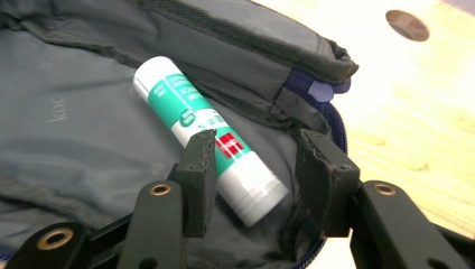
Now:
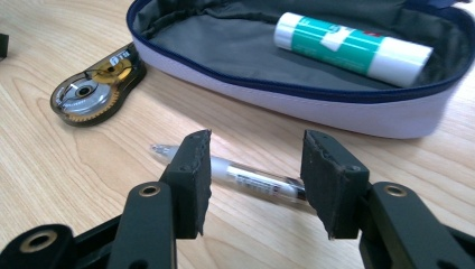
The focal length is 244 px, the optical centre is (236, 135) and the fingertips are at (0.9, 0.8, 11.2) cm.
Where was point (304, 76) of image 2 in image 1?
[158, 169]
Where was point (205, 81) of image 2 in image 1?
out of view
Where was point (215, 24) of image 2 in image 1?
[40, 51]
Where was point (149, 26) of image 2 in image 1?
out of view
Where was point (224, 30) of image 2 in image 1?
[55, 66]
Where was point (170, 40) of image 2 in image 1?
out of view
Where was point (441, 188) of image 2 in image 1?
out of view
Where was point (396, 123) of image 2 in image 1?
out of view
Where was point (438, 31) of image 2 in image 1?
[316, 125]
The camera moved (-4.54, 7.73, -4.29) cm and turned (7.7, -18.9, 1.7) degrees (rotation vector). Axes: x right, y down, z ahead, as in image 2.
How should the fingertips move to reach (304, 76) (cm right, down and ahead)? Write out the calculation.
Same point in image 1: (158, 169)
Lens distortion: small
Without the rotation = (158, 169) rotated by (-7.7, 18.9, -1.7) degrees = (242, 202)
Disparity in y = 202 - 76 = 126 px
Pixels from centre = 202 - 135 = 67 px
Depth = (focal length * move down - pixels from centre * move ahead) / disparity = (244 * 7.73 - 67 * (-4.29)) / 126 = (1886.12 - (-287.43)) / 126 = 2173.55 / 126 = 17.3 cm
Right of the camera = (x - centre x) * depth / focal length = (304 - 236) * 17.3 / 244 = 4.8 cm
Down from the camera = (y - centre y) * depth / focal length = (76 - 135) * 17.3 / 244 = -4.2 cm
From the fingertips = (right, down, depth) - fingertips = (4.8, -4.2, 17.3) - (0.9, 0.8, 11.2) = (3.9, -5.0, 6.1) cm
Between the fingers? no
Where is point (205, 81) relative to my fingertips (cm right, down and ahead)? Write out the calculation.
Same point in image 1: out of view, so can't triangulate
Depth ~ 14.9 cm
Right of the camera = (x - centre x) * depth / focal length = (205 - 236) * 14.9 / 244 = -1.9 cm
Down from the camera = (y - centre y) * depth / focal length = (81 - 135) * 14.9 / 244 = -3.3 cm
From the fingertips = (right, down, depth) - fingertips = (-1.9, -3.3, 14.9) - (0.9, 0.8, 11.2) = (-2.8, -4.1, 3.7) cm
Between the fingers? no
